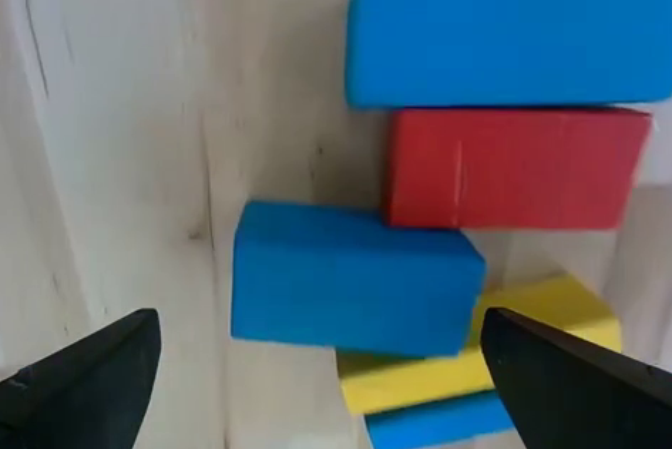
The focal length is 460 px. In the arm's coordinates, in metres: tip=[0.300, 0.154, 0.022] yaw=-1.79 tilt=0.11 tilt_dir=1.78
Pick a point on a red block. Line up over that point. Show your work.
Red block: at (497, 168)
Spot straight below the gripper: (334, 317)
Offset right in the image ≈ 0.037 m
Offset up in the image ≈ 0.035 m
Image right, in the arm's axes = (cos(yaw), sin(yaw)) = (cos(-1.79), sin(-1.79)) = (-0.217, -0.976)
Image up, in the arm's axes = (-sin(yaw), cos(yaw)) = (0.976, -0.217)
Move = offset right * image right + offset up * image up = 0.037 * (-0.217, -0.976) + 0.035 * (0.976, -0.217) = (0.026, -0.044) m
New position = tip + move = (0.300, 0.154) + (0.026, -0.044) = (0.326, 0.110) m
Distance to move = sqrt(0.026^2 + (-0.044)^2) = 0.051 m
Lined up to begin with (within 0.02 m)? 0.051 >= 0.02, so no
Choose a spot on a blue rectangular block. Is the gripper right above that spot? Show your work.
Blue rectangular block: at (447, 421)
Spot straight below the gripper: (334, 317)
Offset right in the image ≈ 0.034 m
Offset up in the image ≈ -0.036 m
Image right, in the arm's axes = (cos(yaw), sin(yaw)) = (cos(-1.79), sin(-1.79)) = (-0.217, -0.976)
Image up, in the arm's axes = (-sin(yaw), cos(yaw)) = (0.976, -0.217)
Move = offset right * image right + offset up * image up = 0.034 * (-0.217, -0.976) + (-0.036) * (0.976, -0.217) = (-0.043, -0.025) m
New position = tip + move = (0.300, 0.154) + (-0.043, -0.025) = (0.257, 0.129) m
Distance to move = sqrt((-0.043)^2 + (-0.025)^2) = 0.050 m
Lined up (within 0.02 m)? 0.050 >= 0.02, so no
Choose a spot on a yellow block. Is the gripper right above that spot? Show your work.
Yellow block: at (386, 382)
Spot straight below the gripper: (334, 317)
Offset right in the image ≈ 0.015 m
Offset up in the image ≈ -0.022 m
Image right, in the arm's axes = (cos(yaw), sin(yaw)) = (cos(-1.79), sin(-1.79)) = (-0.217, -0.976)
Image up, in the arm's axes = (-sin(yaw), cos(yaw)) = (0.976, -0.217)
Move = offset right * image right + offset up * image up = 0.015 * (-0.217, -0.976) + (-0.022) * (0.976, -0.217) = (-0.025, -0.010) m
New position = tip + move = (0.300, 0.154) + (-0.025, -0.010) = (0.275, 0.144) m
Distance to move = sqrt((-0.025)^2 + (-0.010)^2) = 0.027 m
Lined up (within 0.02 m)? 0.027 >= 0.02, so no
